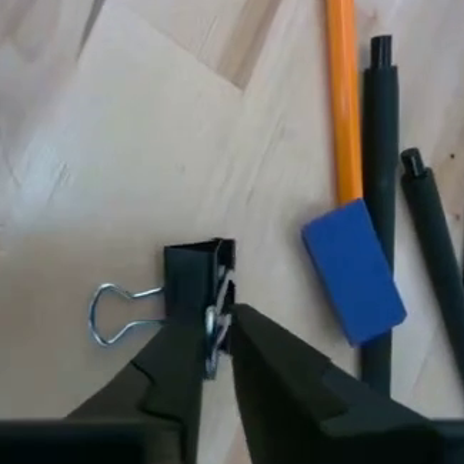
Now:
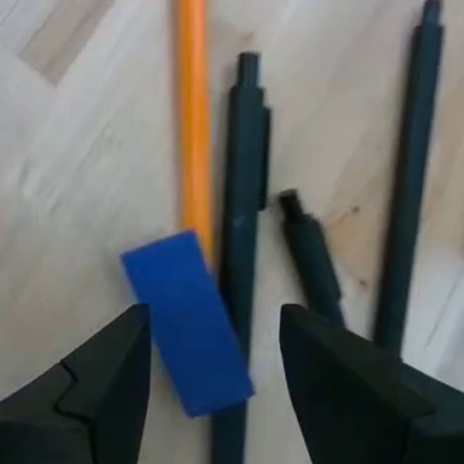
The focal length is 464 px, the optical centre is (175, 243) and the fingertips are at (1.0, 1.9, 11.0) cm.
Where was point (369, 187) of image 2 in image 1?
[460, 135]
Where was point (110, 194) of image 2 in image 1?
[286, 177]
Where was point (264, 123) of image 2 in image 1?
[396, 96]
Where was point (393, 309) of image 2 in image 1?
out of view
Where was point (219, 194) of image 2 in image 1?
[360, 161]
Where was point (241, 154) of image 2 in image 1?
[381, 126]
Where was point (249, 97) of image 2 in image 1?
[385, 76]
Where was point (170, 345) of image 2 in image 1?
[339, 291]
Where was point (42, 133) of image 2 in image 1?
[236, 134]
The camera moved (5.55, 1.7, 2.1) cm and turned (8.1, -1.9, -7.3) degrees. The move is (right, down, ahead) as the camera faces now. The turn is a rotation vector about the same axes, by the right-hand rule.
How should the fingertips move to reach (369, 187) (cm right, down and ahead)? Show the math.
Match in image 1: (460, 135)
Lens distortion: small
With the camera's turn undone = (460, 135) rotated by (-8.1, 1.9, 7.3) degrees = (484, 239)
Disparity in x = 484 − 369 = 115 px
Pixels from centre = 484 − 175 = 309 px
Depth = (focal length × move right − pixels from centre × move ahead) ÷ disparity = (464 × 5.55 − 309 × 2.1) ÷ 115 = (2575.2 − 648.9) ÷ 115 = 1926.3 ÷ 115 = 16.8 cm
Right of the camera = (x − centre x) × depth ÷ focal length = (369 − 175) × 16.8 ÷ 464 = 7.0 cm
Down from the camera = (y − centre y) × depth ÷ focal length = (187 − 243) × 16.8 ÷ 464 = -2.0 cm
From the fingertips = (right, down, depth) − fingertips = (7.0, -2.0, 16.8) − (1.0, 1.9, 11.0) = (6.0, -3.9, 5.8) cm
Is that point where the fingertips would close? no
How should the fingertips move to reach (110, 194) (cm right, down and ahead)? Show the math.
Match in image 1: (286, 177)
Lens distortion: small
With the camera's turn undone = (286, 177) rotated by (-8.1, 1.9, 7.3) degrees = (305, 258)
Disparity in x = 305 − 110 = 195 px
Pixels from centre = 305 − 175 = 130 px
Depth = (focal length × move right − pixels from centre × move ahead) ÷ disparity = (464 × 5.55 − 130 × 2.1) ÷ 195 = (2575.2 − 273) ÷ 195 = 2302.2 ÷ 195 = 11.8 cm
Right of the camera = (x − centre x) × depth ÷ focal length = (110 − 175) × 11.8 ÷ 464 = -1.7 cm
Down from the camera = (y − centre y) × depth ÷ focal length = (194 − 243) × 11.8 ÷ 464 = -1.2 cm
From the fingertips = (right, down, depth) − fingertips = (-1.7, -1.2, 11.8) − (1.0, 1.9, 11.0) = (-2.7, -3.1, 0.8) cm
Is that point where the fingertips would close? no
